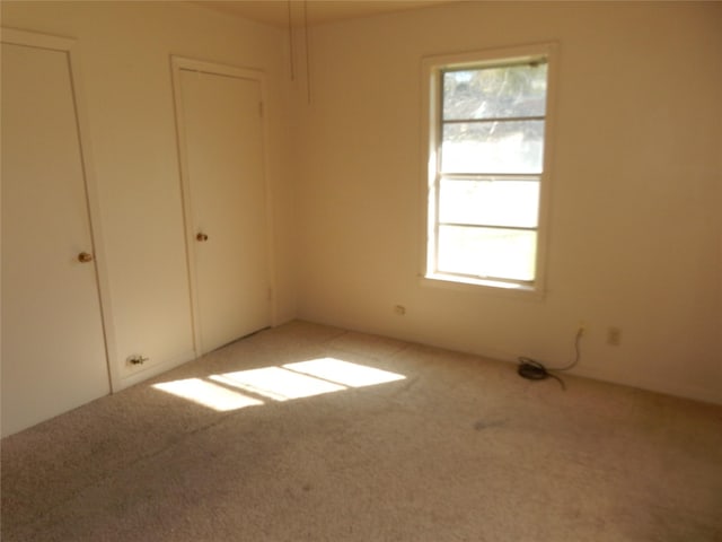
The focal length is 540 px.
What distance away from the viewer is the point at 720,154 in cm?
291

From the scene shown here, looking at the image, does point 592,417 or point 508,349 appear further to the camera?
point 508,349

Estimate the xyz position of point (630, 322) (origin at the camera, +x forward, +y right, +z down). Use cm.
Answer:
(333, 167, 32)

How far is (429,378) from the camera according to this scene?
355cm

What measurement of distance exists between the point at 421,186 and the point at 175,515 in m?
2.62

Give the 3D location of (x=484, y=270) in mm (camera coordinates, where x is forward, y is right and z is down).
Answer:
(3861, 891, -4)

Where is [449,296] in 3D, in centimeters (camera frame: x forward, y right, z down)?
(397, 66, 19)

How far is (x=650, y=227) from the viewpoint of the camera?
3162 millimetres

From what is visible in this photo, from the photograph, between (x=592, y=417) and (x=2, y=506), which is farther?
(x=592, y=417)

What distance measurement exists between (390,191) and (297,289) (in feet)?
4.34

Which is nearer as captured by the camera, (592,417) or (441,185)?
(592,417)

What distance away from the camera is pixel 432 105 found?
3.76 metres

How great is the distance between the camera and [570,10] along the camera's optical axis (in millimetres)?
3162

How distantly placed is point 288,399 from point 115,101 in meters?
2.05

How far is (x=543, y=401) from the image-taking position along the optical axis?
3.22 metres

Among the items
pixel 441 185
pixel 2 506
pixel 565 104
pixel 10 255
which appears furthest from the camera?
pixel 441 185

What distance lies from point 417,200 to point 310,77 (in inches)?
52.9

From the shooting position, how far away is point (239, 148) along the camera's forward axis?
13.3 ft

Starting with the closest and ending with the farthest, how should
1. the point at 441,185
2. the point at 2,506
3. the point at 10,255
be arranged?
the point at 2,506 < the point at 10,255 < the point at 441,185

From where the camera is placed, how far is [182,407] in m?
3.20

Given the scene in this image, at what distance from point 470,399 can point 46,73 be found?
2.97 meters

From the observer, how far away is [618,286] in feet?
10.9

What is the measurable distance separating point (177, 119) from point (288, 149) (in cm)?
111
